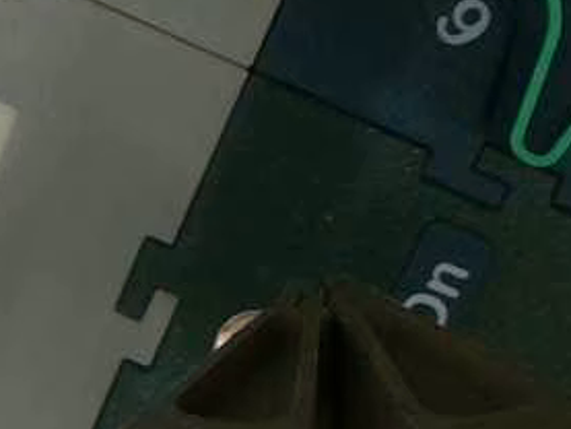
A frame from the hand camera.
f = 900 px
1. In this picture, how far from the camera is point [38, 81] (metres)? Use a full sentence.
Along the camera's viewing axis, point [38, 81] is 0.167 metres out.
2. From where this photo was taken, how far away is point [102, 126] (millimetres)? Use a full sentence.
The range from the camera to point [102, 126] is 169 millimetres.
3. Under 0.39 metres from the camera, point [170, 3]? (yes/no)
yes
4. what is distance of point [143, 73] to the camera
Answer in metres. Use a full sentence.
In this image, the depth of point [143, 73] is roughly 0.166 metres.
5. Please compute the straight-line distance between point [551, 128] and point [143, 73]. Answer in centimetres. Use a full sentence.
The Euclidean distance from point [551, 128] to point [143, 73] measures 7.4 centimetres.
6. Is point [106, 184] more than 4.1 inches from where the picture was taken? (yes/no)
yes
